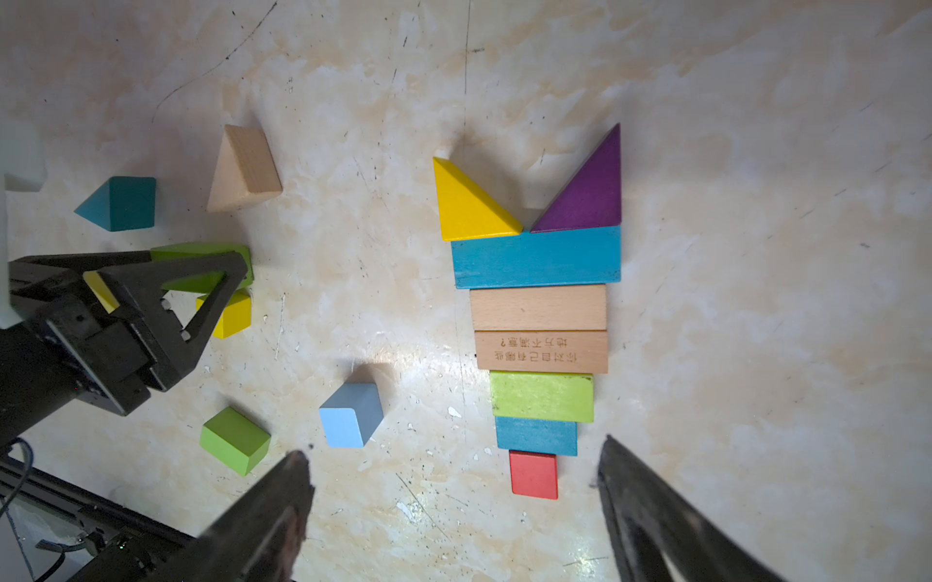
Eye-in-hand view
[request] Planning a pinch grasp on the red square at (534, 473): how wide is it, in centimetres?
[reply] About 3 cm, judging by the image.
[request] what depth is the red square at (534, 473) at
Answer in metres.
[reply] Looks like 0.21 m.
